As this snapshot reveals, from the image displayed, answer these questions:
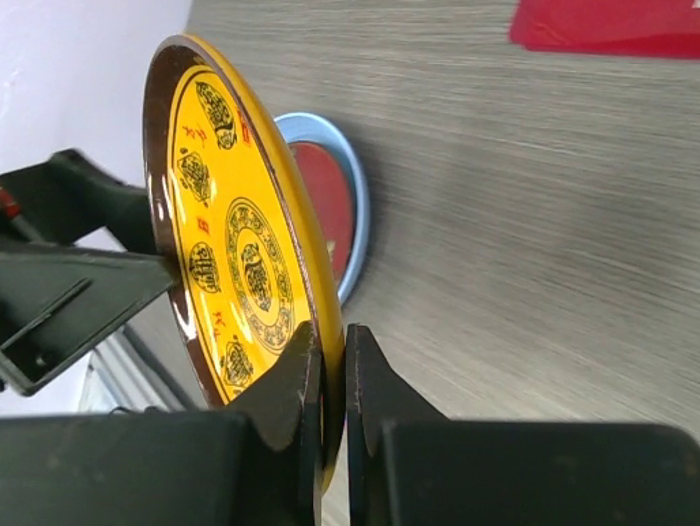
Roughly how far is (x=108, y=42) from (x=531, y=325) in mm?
601

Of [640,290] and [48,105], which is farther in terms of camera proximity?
[48,105]

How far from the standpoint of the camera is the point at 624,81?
28.3 cm

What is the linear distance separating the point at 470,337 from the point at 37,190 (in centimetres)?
26.9

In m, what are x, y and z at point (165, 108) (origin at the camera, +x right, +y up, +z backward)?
(-0.066, 0.055, -0.191)

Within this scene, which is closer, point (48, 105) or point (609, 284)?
point (609, 284)

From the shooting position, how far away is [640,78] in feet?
0.91

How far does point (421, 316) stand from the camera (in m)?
0.36

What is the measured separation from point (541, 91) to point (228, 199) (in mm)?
219

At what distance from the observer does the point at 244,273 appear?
7.52 inches

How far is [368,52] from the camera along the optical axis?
429mm

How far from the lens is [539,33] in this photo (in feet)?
1.05

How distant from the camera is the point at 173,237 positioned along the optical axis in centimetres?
23.0

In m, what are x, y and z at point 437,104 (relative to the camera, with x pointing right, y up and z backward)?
(0.061, 0.110, -0.372)

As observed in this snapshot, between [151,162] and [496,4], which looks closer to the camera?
[151,162]

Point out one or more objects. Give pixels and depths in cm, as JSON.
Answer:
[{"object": "yellow patterned plate", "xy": [234, 237], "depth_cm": 19.0}, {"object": "red floral plate", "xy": [327, 202], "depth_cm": 40.9}]

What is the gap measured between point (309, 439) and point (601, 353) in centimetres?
23.9

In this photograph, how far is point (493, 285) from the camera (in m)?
0.33
